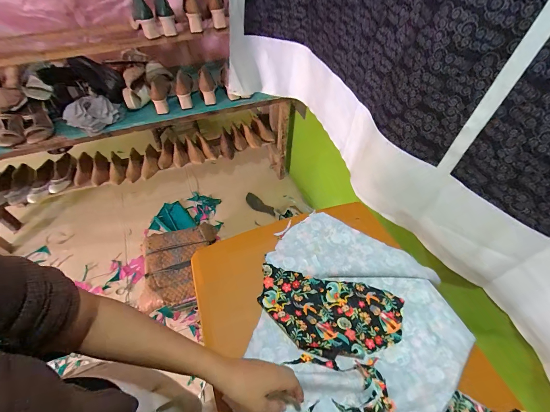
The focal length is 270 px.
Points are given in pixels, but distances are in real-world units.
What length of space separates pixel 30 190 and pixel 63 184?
0.14m

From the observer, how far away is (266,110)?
57.91 inches

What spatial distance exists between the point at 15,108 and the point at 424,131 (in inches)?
53.86

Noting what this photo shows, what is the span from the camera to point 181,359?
35.0 cm

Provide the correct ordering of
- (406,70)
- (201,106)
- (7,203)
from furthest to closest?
(7,203) > (201,106) > (406,70)

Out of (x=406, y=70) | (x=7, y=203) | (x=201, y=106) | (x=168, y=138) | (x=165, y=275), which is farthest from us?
(x=168, y=138)

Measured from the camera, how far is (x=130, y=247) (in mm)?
1363

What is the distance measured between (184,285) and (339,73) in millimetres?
939

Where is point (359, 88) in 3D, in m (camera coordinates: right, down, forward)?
(0.248, -0.346, 0.784)

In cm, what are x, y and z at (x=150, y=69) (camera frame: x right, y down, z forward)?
(-52.6, -58.0, 112.3)

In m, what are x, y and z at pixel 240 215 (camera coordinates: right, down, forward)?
(-0.199, 0.057, 1.528)

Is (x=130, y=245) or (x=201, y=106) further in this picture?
(x=130, y=245)

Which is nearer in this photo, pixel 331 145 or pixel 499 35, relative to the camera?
pixel 499 35

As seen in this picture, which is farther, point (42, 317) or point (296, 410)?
point (296, 410)

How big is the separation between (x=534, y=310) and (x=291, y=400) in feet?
1.78

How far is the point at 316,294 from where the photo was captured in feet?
1.84

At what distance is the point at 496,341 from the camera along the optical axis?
70.6 centimetres

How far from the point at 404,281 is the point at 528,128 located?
13.98 inches

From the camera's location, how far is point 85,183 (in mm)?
1282

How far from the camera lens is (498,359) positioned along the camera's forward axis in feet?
2.27

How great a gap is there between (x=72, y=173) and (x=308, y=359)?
1519 mm

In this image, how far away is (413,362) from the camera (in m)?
0.49

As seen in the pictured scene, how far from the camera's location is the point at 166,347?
0.35 m
